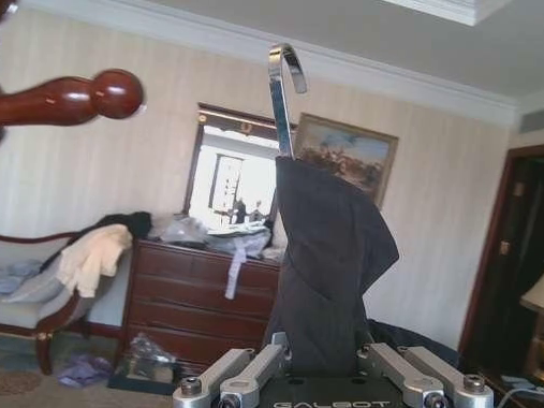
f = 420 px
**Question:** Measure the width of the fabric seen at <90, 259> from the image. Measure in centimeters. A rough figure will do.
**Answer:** Something like 30cm.

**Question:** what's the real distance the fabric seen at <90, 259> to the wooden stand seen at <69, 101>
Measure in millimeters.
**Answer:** Estimated: 2477mm.

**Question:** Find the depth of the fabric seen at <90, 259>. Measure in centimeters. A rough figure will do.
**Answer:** The fabric seen at <90, 259> sits about 248cm away.

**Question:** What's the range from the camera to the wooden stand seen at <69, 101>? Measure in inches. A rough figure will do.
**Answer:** The wooden stand seen at <69, 101> sits about 10in away.

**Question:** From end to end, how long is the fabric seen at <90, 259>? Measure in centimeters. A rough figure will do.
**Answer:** Estimated 48cm.

